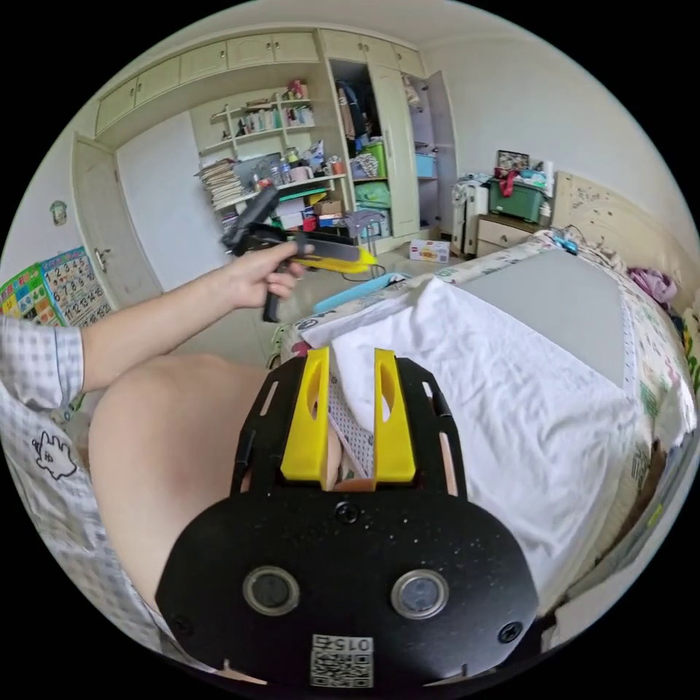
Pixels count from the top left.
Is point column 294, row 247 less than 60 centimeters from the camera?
yes

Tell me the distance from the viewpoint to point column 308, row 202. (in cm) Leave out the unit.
176.8

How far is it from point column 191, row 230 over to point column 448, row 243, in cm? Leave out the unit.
254.4

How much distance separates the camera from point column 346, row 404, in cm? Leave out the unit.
27.6

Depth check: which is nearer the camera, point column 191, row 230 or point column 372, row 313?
point column 372, row 313

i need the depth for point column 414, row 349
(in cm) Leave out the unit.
32.6

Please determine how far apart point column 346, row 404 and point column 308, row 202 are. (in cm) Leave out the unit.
226.4

